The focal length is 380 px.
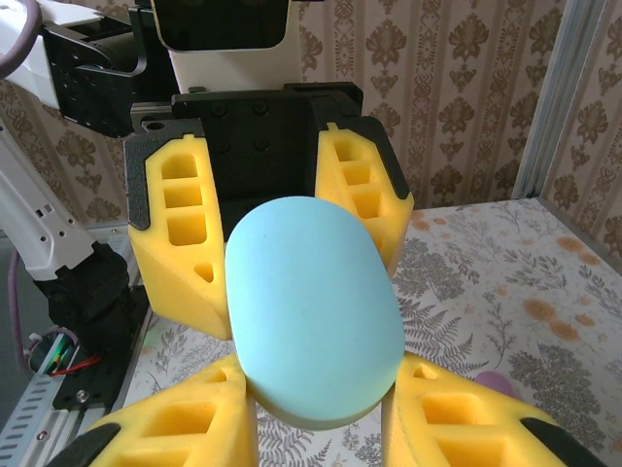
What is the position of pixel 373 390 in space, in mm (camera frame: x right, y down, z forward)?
(12, 33, 79)

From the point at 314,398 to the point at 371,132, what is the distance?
98mm

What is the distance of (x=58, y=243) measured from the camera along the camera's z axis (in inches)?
15.61

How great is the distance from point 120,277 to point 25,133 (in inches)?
16.09

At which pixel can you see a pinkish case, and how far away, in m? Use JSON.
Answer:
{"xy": [499, 381], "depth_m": 0.412}

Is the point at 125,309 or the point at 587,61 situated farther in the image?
the point at 587,61

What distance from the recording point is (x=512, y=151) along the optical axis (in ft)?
2.536

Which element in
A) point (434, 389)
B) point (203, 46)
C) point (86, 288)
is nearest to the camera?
point (434, 389)

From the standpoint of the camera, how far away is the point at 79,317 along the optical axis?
1.454 ft

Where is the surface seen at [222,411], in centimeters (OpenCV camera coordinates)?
(-1.6, 3.2, 6.7)

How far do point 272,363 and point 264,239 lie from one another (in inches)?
1.19

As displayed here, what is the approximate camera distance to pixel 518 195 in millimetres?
820

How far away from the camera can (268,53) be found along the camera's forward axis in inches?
6.16

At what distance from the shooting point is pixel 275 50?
0.157 metres

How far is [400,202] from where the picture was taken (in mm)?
125

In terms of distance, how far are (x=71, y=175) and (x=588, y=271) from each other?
2.982 ft

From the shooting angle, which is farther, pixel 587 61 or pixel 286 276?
pixel 587 61

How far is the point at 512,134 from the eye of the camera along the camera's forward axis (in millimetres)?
751
